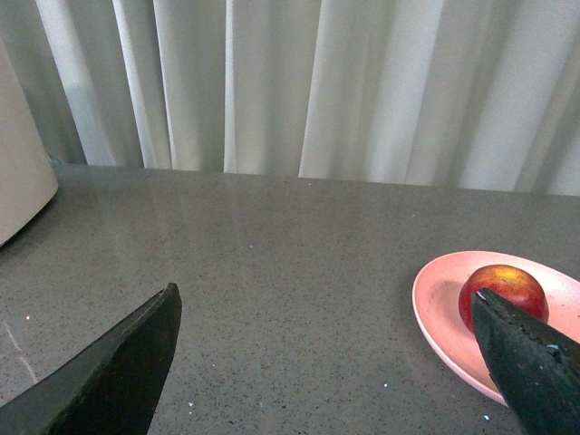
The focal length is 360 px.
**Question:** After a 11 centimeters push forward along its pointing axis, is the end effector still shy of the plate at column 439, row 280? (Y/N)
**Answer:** Y

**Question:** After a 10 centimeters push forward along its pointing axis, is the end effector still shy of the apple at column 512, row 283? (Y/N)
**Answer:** Y

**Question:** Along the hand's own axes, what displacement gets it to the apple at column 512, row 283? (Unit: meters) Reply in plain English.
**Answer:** Using the gripper's own axes, the move from the fingertips to the apple at column 512, row 283 is 0.213 meters to the right, 0.160 meters down and 0.201 meters forward.

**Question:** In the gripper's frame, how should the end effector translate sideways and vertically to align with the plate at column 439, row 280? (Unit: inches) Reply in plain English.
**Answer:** The sideways and vertical offset from the gripper's axis to the plate at column 439, row 280 is 7.1 inches to the right and 8.6 inches down.

